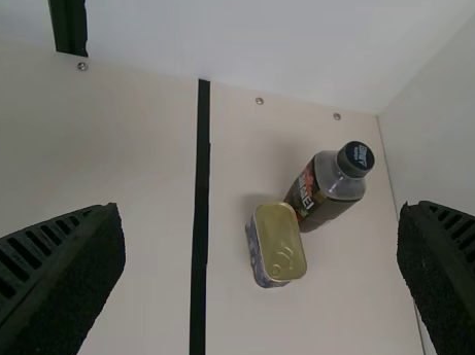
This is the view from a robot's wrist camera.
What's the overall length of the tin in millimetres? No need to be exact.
about 103 millimeters
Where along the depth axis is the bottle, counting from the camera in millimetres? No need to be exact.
about 468 millimeters
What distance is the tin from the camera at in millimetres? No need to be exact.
about 493 millimeters
